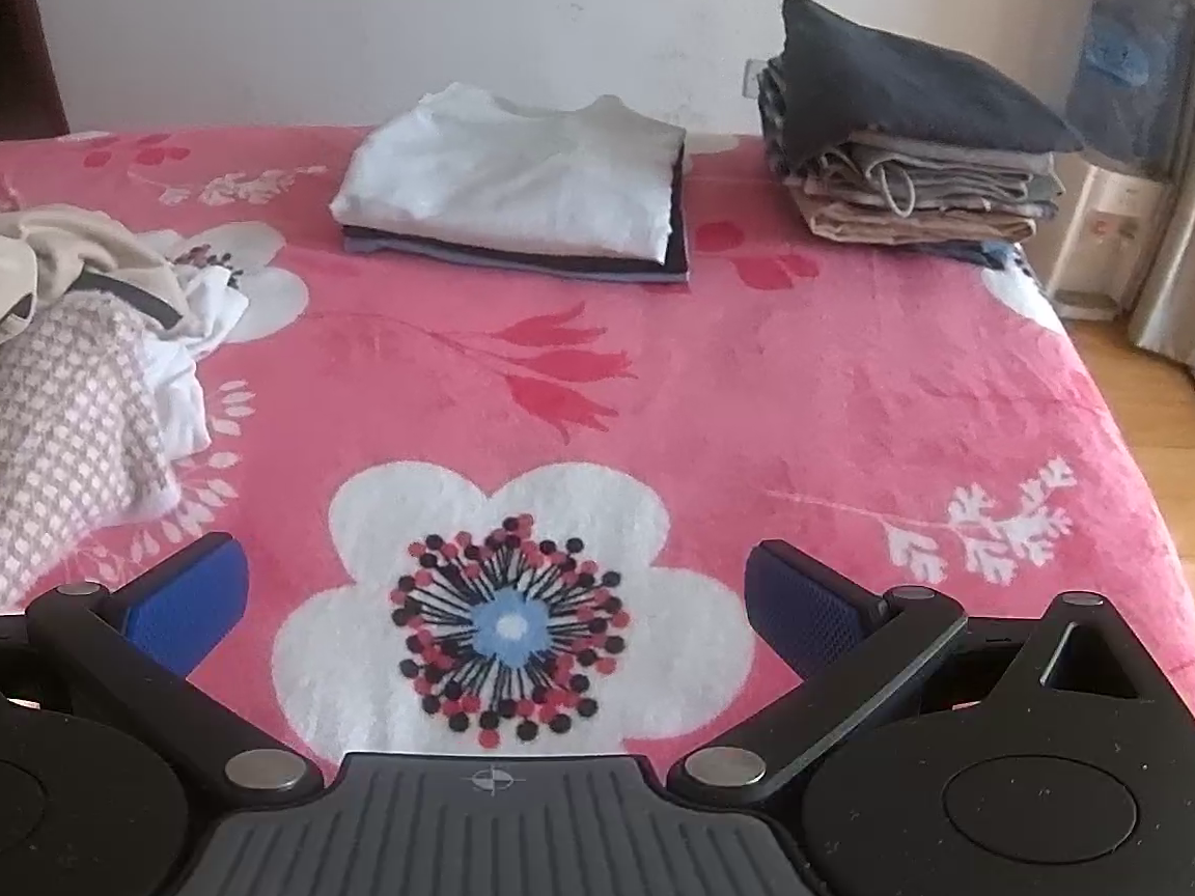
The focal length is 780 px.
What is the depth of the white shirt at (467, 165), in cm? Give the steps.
Actual size ≈ 27.5 cm
Opposite edges: (353, 155), (674, 185)
Size in pixels = √((674 - 353)² + (185 - 155)²) = 322 px
Depth = focal length × actual size / size in pixels = 780 × 27.5 / 322 = 66.6 cm
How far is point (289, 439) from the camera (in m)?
0.49
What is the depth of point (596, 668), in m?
0.37
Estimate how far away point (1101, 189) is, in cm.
111.0
